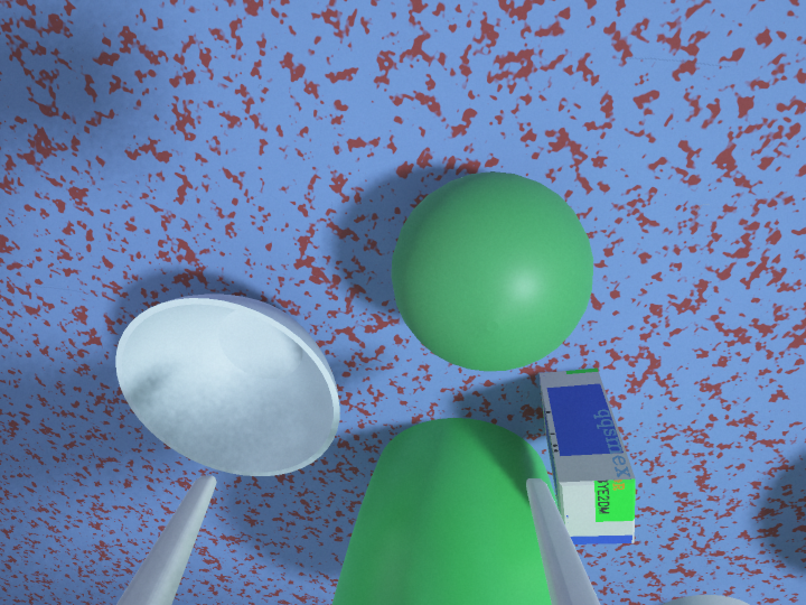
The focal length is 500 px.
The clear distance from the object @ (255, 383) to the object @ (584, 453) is 0.071 m.
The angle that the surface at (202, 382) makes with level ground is 53 deg.
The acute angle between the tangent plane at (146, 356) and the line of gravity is 28 deg.
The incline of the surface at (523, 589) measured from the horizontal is 88 deg.
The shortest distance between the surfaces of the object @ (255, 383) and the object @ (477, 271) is 0.032 m.
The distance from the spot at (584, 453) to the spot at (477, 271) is 0.078 m.
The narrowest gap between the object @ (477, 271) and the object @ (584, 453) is 0.034 m.
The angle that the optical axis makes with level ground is 59 deg.
